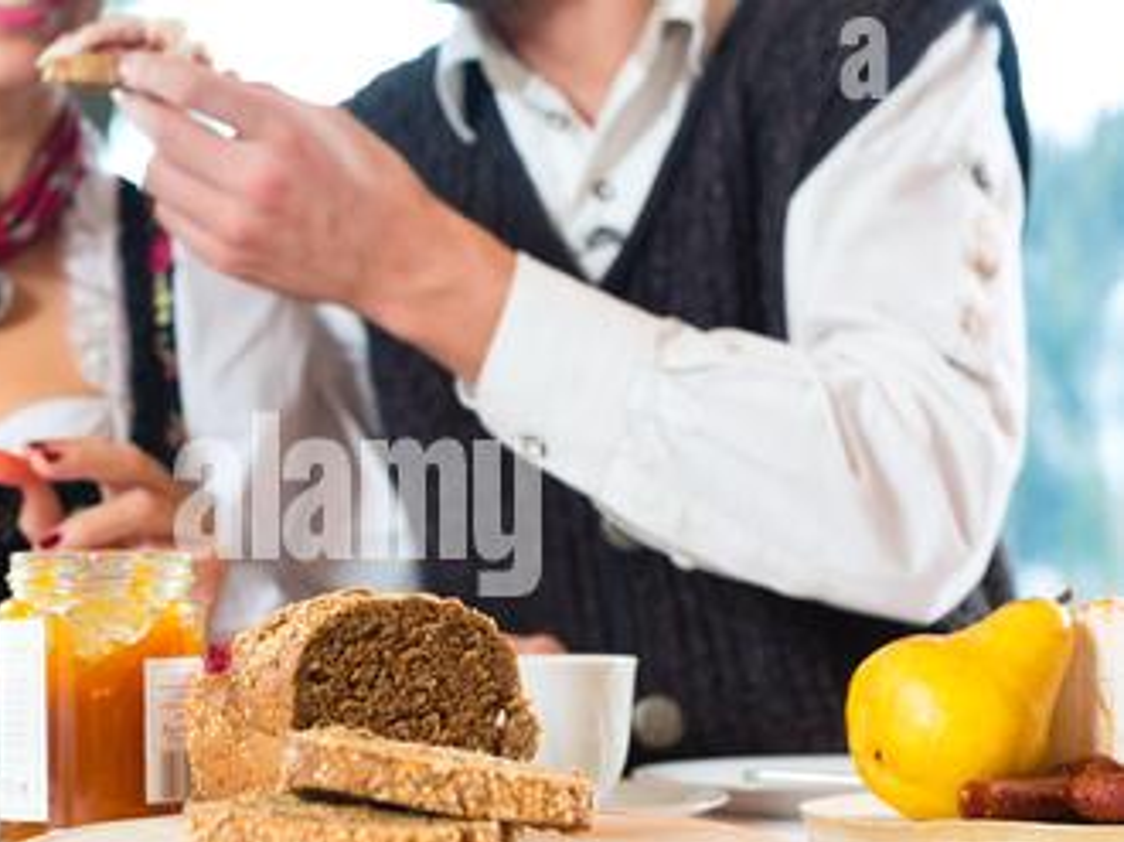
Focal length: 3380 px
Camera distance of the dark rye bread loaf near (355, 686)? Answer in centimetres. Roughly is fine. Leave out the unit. 138
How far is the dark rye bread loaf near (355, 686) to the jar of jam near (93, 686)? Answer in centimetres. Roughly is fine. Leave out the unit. 11
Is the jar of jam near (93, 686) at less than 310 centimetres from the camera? yes
